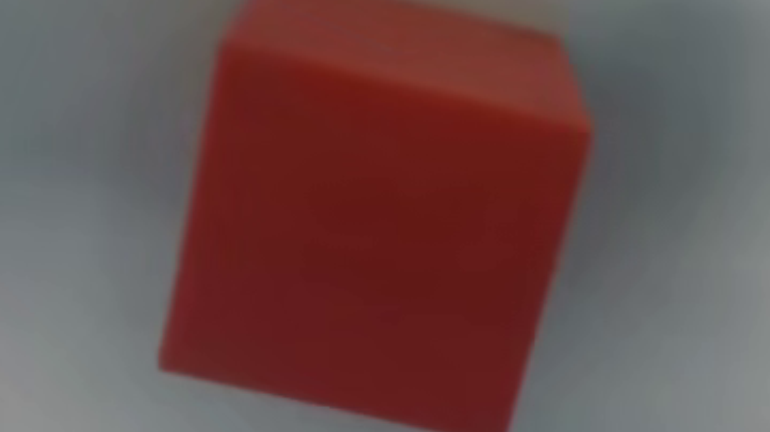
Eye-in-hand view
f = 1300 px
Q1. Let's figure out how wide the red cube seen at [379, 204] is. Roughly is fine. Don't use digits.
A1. four centimetres

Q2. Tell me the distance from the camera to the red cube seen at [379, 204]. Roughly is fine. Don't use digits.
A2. fourteen centimetres

